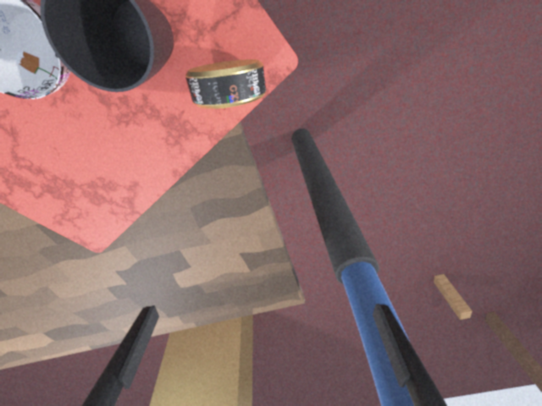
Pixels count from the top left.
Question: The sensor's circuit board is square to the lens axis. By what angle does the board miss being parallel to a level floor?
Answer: 35°

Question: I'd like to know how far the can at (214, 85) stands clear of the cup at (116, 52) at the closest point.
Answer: 2.2 cm

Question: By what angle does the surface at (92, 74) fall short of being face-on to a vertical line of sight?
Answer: 88°

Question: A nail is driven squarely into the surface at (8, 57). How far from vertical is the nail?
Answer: 51°

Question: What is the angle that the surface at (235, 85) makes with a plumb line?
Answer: 72°

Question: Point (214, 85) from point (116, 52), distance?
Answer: 13.4 cm

